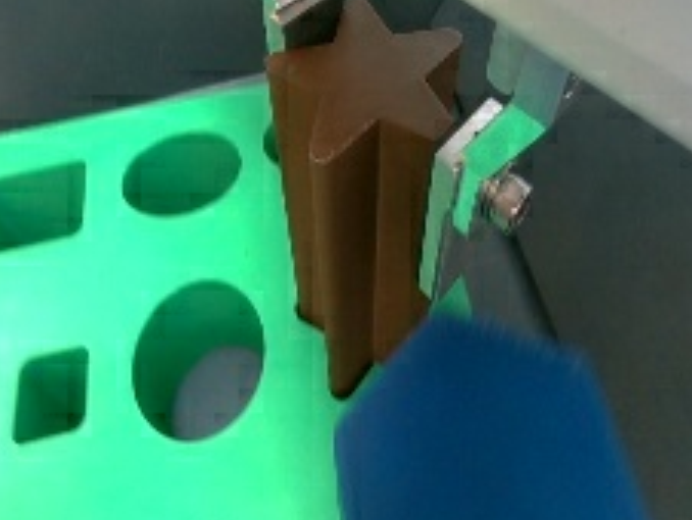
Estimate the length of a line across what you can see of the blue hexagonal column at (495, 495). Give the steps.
Real size ~ 4.6 cm
Opposite edges: (341, 495), (638, 495)
Apparent size = 638 - 341 = 297 px
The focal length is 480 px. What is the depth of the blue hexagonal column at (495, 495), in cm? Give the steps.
Distance = focal length * real size / apparent size = 480 * 4.6 / 297 = 7.4 cm
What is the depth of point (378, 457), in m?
0.07
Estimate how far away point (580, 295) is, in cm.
24.3
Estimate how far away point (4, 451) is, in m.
0.18
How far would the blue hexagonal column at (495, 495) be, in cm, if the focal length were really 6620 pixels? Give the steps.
Distance = focal length * real size / apparent size = 6620 * 4.6 / 297 = 102.5 cm
